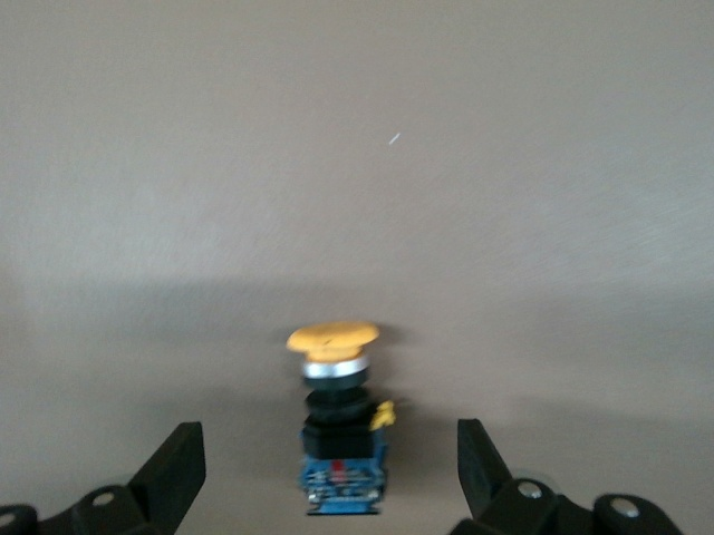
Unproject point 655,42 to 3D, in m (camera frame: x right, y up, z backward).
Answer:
(0.131, 0.100, -0.189)

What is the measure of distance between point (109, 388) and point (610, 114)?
283 millimetres

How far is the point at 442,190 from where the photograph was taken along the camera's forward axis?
203 mm

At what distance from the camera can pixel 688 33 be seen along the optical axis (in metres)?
0.19

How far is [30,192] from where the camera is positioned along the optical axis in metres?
0.24

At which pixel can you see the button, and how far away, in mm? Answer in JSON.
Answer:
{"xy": [335, 418], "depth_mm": 187}

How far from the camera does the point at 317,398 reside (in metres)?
0.19

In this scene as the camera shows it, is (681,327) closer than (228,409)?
Yes

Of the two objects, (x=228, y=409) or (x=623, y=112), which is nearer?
(x=623, y=112)

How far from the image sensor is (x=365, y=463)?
183mm

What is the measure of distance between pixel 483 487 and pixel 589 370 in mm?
105

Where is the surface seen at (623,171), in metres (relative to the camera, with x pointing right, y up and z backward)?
(0.118, 0.044, -0.191)

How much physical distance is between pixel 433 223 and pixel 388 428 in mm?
100

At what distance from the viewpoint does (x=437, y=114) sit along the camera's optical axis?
0.20m

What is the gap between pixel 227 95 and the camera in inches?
8.63

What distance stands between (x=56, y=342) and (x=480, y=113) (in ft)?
0.83

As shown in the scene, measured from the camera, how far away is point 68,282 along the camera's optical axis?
0.23 meters

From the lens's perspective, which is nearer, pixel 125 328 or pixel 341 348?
pixel 341 348
